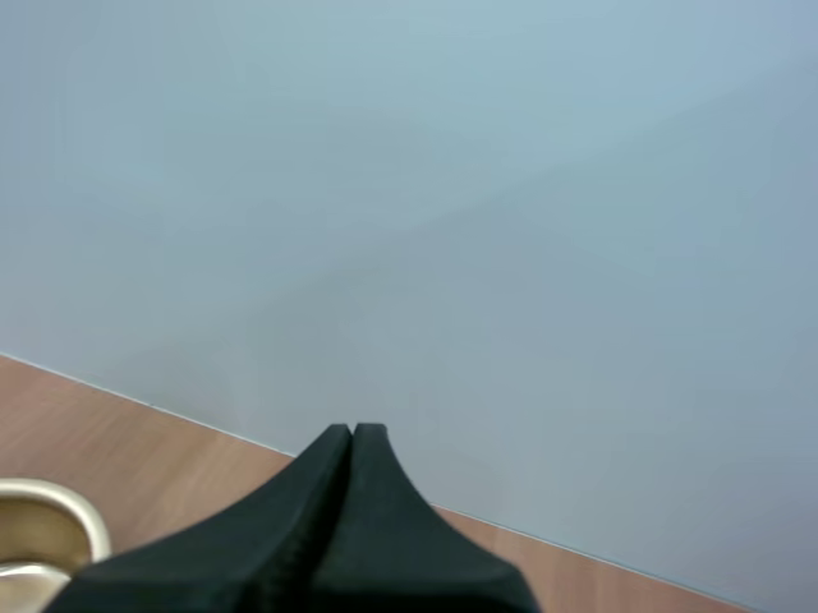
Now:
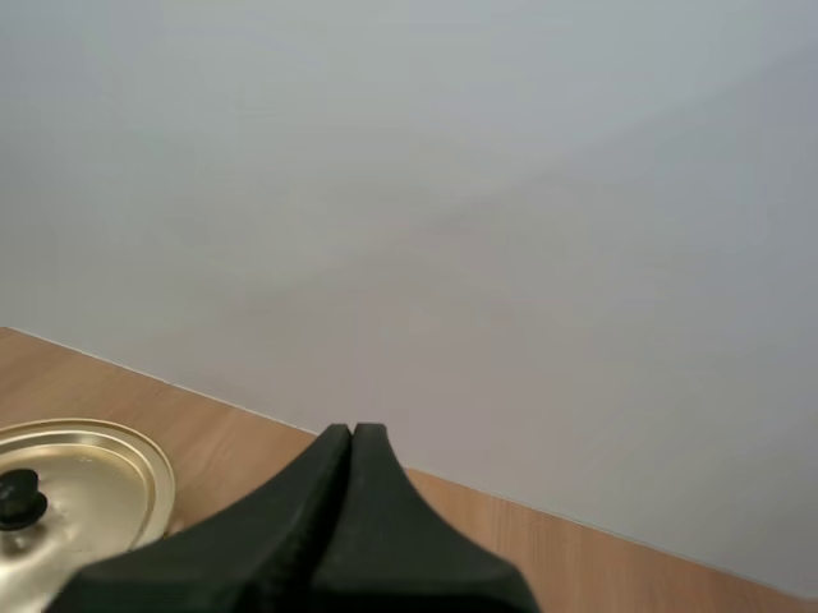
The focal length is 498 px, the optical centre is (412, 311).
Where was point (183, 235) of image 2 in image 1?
[141, 247]
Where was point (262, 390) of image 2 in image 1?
[249, 412]
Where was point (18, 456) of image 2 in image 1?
out of view
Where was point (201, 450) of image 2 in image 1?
[182, 485]
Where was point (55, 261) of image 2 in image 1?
[8, 276]
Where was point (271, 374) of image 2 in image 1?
[257, 397]
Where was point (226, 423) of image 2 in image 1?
[211, 450]
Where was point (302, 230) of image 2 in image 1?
[274, 241]
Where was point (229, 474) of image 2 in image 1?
hidden
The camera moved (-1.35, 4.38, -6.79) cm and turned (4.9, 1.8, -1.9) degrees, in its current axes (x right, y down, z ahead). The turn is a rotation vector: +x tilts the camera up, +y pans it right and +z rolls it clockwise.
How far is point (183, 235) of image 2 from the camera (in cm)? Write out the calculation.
In image 1: (141, 247)
Lens distortion: small
Corrected for the turn = (141, 247) rotated by (-4.9, -1.8, 1.9) degrees = (124, 280)
Parallax in x = 124 − 183 = -59 px
Pixels from centre = 124 − 412 = -288 px
Depth = (focal length × move right − pixels from centre × move ahead) ÷ parallax = (498 × (-1.35) − (-288) × (-6.79)) ÷ (-59) = (-672.3 − 1955.52) ÷ (-59) = -2627.82 ÷ (-59) = 44.5 cm
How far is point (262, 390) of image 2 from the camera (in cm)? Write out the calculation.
In image 1: (249, 412)
Lens distortion: small
Corrected for the turn = (249, 412) rotated by (-4.9, -1.8, 1.9) degrees = (224, 453)
Parallax in y = 453 − 390 = 63 px
Pixels from centre = 453 − 311 = 142 px
Depth = (focal length × move down − pixels from centre × move ahead) ÷ parallax = (498 × 4.38 − 142 × (-6.79)) ÷ 63 = (2181.24 − (-964.18)) ÷ 63 = 3145.42 ÷ 63 = 49.9 cm
